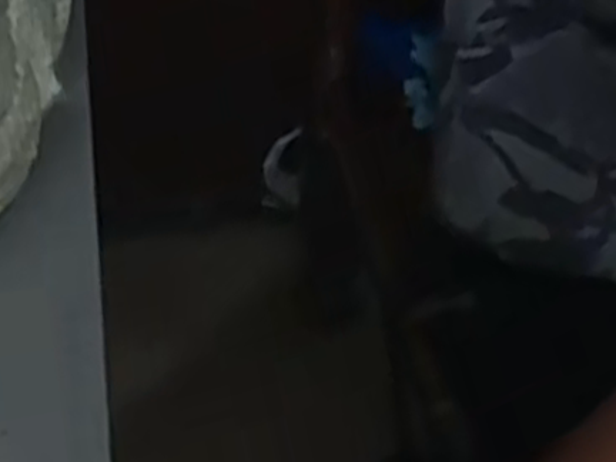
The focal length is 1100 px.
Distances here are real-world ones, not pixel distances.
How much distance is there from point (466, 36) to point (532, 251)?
29.0 cm

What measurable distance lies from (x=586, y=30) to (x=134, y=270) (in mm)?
556

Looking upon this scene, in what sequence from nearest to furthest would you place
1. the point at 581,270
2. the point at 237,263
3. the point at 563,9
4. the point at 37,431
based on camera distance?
1. the point at 37,431
2. the point at 581,270
3. the point at 563,9
4. the point at 237,263

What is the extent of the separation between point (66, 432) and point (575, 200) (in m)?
0.497

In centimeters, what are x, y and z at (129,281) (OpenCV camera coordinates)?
(-19.8, 5.6, 122.2)

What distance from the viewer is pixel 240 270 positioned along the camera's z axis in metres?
1.301

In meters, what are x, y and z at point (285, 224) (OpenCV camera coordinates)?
(-0.027, -0.008, 1.321)

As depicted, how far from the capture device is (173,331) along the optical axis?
1.273 m

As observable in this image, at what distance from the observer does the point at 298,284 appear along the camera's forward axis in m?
1.348

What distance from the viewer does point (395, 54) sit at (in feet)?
4.084

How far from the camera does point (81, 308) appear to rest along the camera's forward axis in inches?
17.32

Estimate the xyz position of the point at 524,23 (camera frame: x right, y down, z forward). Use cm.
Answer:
(19.1, -18.3, 96.8)

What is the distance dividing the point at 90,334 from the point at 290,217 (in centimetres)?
89.5

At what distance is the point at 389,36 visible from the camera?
122.2 centimetres

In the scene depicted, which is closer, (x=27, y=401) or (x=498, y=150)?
(x=27, y=401)

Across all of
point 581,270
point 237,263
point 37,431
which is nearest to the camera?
point 37,431

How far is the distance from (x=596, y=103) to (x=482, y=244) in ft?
0.548

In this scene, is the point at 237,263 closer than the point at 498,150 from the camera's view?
No

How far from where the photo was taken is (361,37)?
1.182 meters

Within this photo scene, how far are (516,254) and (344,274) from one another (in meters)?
0.589

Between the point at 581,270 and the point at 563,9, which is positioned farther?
the point at 563,9

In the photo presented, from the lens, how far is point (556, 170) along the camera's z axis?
0.808m

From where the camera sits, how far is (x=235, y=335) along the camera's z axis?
1.320 meters
